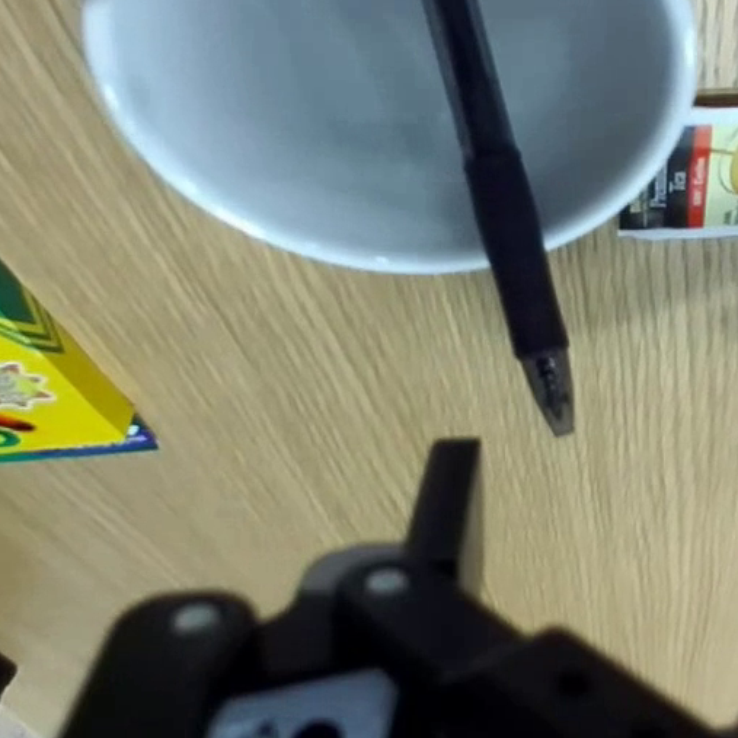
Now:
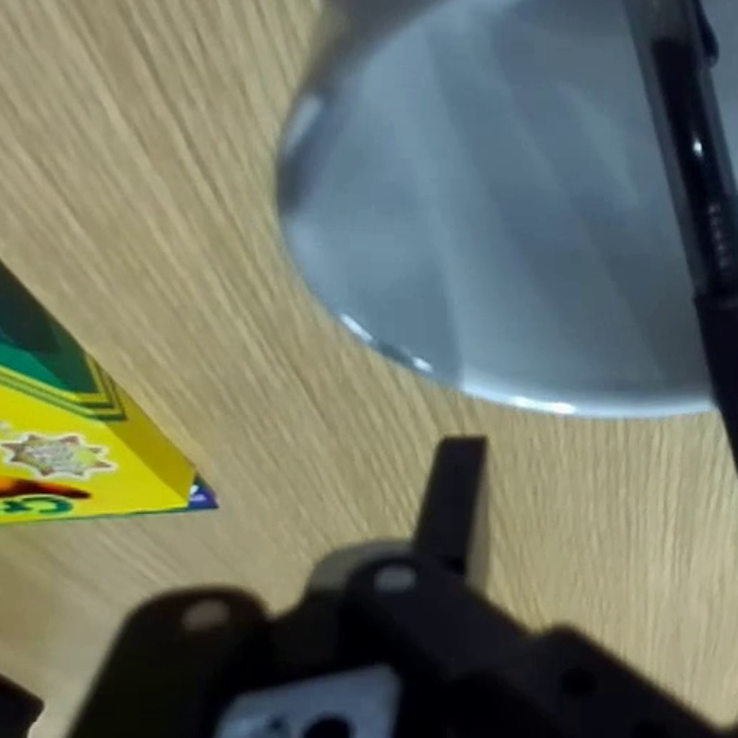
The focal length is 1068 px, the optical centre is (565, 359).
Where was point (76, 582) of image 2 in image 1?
[36, 532]
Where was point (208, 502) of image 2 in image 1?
[149, 443]
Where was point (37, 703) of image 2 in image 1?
[9, 666]
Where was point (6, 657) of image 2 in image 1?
out of view
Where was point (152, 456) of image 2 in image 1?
[88, 388]
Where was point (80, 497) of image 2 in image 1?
[26, 429]
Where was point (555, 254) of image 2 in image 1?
[361, 137]
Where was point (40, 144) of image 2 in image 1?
out of view
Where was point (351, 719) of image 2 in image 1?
on the gripper
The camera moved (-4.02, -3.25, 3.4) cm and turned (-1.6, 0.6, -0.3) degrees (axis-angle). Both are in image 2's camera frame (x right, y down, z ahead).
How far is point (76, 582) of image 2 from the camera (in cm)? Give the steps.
Match in image 1: (36, 532)
Lens distortion: small
With the camera's turn undone = (36, 532) rotated by (1.6, -0.6, 0.3) degrees = (23, 500)
Shift in y = 500 - 582 = -82 px
Pixels from centre = 500 - 359 = 141 px
Depth = (focal length * move down - pixels from centre * move ahead) / shift = (1068 * (-3.25) - 141 * 3.4) / (-82) = (-3471 - 479.4) / (-82) = -3950.4 / (-82) = 48.2 cm
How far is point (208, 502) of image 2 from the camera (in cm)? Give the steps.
Match in image 1: (149, 443)
Lens distortion: small
With the camera's turn undone = (149, 443) rotated by (1.6, -0.6, 0.3) degrees = (136, 411)
Shift in y = 411 - 502 = -91 px
Pixels from centre = 411 - 359 = 52 px
Depth = (focal length * move down - pixels from centre * move ahead) / shift = (1068 * (-3.25) - 52 * 3.4) / (-91) = (-3471 - 176.8) / (-91) = -3647.8 / (-91) = 40.1 cm
